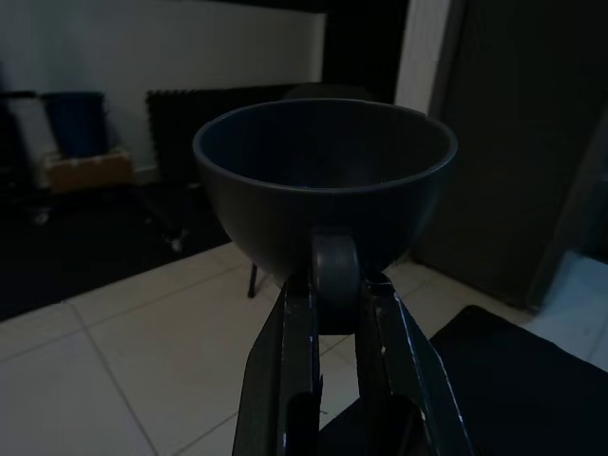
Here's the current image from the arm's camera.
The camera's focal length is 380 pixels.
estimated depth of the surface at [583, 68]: 917 millimeters
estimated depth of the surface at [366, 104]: 170 millimeters
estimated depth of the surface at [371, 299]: 80 millimeters
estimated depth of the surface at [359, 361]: 85 millimeters
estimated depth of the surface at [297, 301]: 81 millimeters
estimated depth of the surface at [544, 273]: 1146 millimeters
